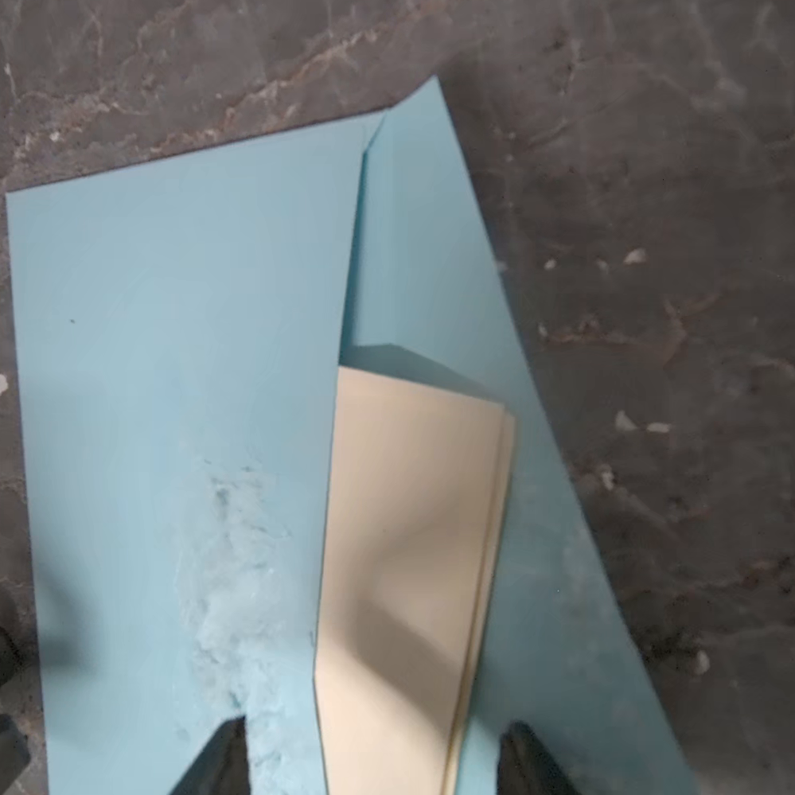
### If the long light blue paper envelope were moved halfway toward the tan folded paper letter, would it then be left of the tan folded paper letter in the camera's view?
Yes

### If you covered the half of the photo that doesn't show the long light blue paper envelope, which half would stay visible, right or left?
Left

